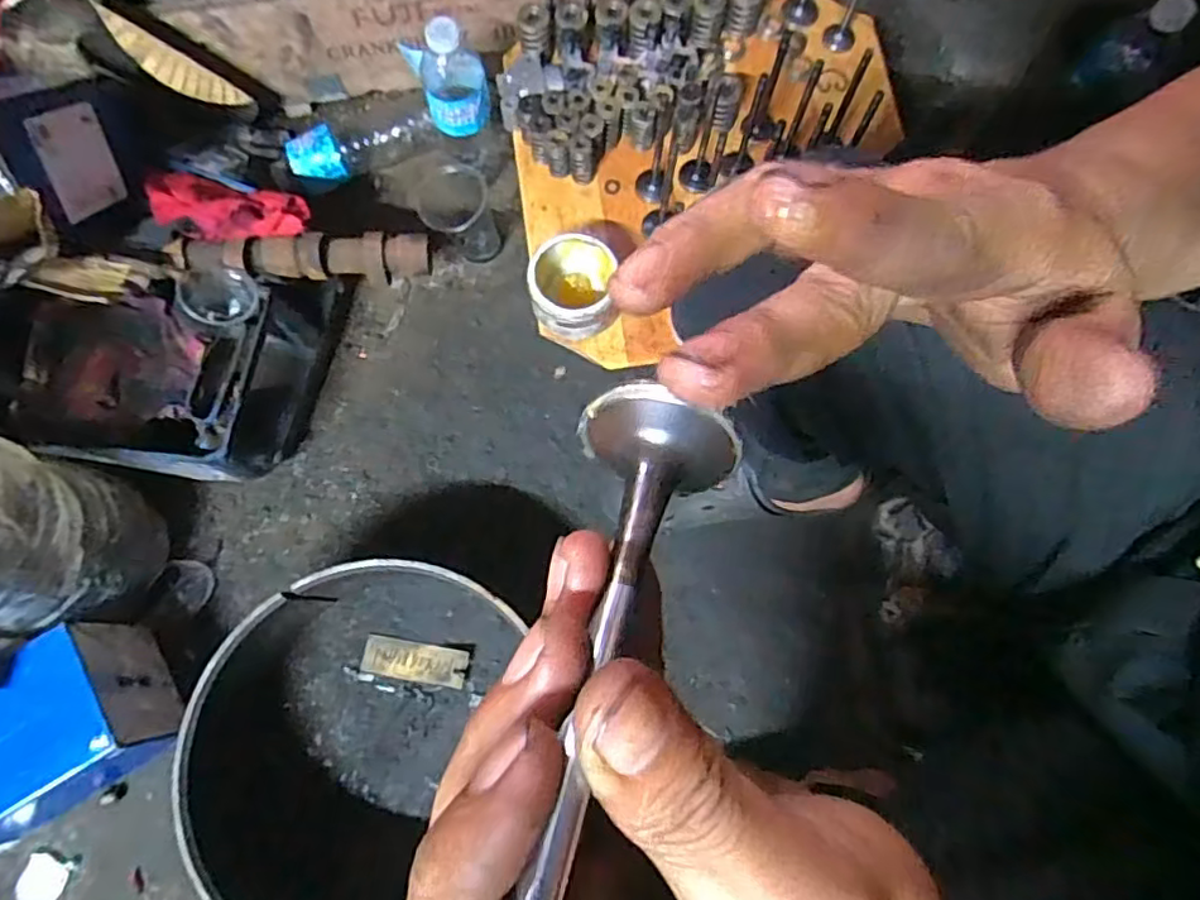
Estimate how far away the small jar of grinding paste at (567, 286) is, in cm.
66.8
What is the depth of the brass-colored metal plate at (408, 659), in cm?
72.7
